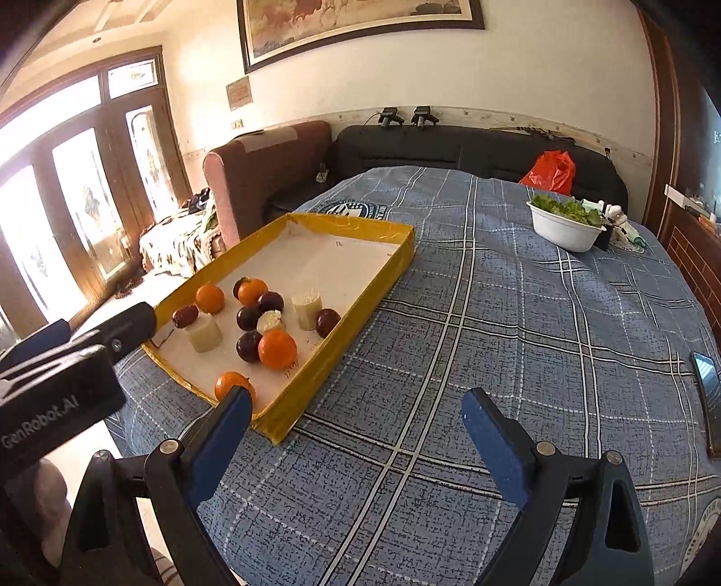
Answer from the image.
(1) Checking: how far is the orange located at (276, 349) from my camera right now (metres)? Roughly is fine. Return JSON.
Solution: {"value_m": 0.23}
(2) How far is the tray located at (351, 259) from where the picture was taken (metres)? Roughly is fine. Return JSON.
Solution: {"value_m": 0.38}
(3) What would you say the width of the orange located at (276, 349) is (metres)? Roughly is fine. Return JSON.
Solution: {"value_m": 0.03}
